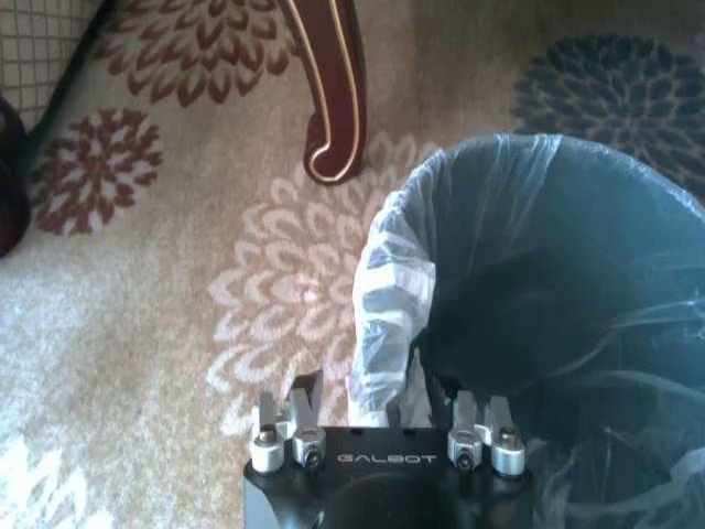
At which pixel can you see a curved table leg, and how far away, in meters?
[331,88], 0.451 meters

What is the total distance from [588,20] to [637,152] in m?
0.251

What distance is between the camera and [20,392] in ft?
1.480

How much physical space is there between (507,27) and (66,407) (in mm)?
850

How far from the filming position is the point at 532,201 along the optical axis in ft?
0.807

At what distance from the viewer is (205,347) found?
468 millimetres

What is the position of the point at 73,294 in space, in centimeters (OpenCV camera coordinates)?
(-40.8, 2.9, 50.7)

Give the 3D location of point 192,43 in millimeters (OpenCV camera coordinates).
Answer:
(-342, -347, 733)

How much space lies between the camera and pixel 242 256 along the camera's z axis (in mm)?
523

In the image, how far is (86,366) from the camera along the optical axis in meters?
0.462

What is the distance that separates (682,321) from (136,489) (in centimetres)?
51.9

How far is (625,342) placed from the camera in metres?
0.270

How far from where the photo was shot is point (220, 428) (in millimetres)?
425

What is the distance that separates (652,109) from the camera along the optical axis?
1.946 feet

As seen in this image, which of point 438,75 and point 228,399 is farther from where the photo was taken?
point 438,75

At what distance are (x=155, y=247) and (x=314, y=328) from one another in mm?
269

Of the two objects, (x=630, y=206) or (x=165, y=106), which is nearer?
(x=630, y=206)

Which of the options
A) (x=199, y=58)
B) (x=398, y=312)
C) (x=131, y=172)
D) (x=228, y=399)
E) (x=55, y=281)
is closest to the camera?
(x=398, y=312)
